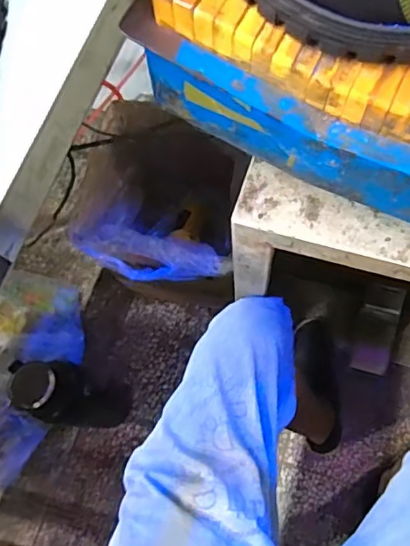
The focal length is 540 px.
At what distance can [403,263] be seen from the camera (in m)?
0.438

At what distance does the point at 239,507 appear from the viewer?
1.640 ft

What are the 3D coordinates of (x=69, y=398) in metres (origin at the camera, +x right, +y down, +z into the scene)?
(-0.199, 0.194, 0.893)

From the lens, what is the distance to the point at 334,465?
99.9 centimetres

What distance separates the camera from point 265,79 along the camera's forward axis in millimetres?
341

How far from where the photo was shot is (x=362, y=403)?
102.0 centimetres

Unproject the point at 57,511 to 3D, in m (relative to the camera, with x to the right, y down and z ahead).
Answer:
(-0.263, 0.446, 1.085)

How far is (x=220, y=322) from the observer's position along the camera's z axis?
0.629 m

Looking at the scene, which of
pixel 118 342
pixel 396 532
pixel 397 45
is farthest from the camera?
pixel 118 342

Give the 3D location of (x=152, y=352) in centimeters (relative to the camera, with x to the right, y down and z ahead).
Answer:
(-9.7, 16.2, 114.4)

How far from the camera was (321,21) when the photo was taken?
30.1cm

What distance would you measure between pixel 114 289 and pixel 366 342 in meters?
0.534

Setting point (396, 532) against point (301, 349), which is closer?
point (396, 532)

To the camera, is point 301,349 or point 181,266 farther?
point 301,349

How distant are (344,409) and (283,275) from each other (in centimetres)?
29.2

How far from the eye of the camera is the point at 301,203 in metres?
0.468

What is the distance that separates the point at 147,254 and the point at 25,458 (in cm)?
48.4

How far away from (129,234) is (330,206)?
1.381 ft

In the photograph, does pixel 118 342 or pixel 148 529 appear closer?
pixel 148 529

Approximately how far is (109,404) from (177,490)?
63.1 centimetres

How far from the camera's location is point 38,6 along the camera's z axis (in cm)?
54.5

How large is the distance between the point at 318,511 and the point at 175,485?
0.567 meters

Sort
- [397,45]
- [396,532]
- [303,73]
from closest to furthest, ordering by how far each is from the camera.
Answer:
[397,45] → [303,73] → [396,532]
